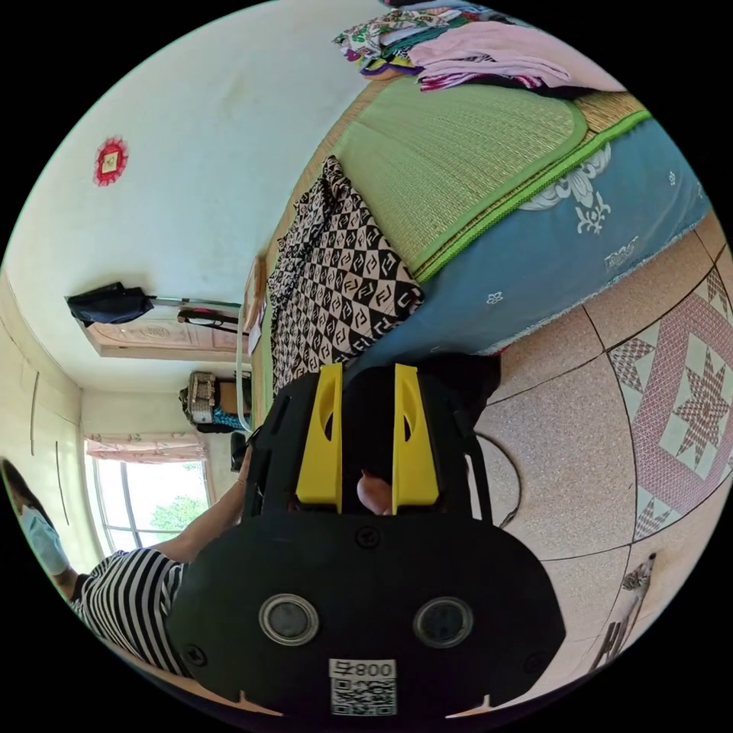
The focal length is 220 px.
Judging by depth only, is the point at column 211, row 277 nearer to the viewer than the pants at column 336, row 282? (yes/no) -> no
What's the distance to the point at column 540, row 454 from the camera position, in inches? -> roughly 21 in
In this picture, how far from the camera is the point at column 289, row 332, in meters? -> roughly 0.62 m
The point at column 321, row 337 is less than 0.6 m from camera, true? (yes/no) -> yes
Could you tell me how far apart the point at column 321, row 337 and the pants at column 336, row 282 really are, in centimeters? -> roughly 11 cm
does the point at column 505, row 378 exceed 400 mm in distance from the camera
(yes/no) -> yes
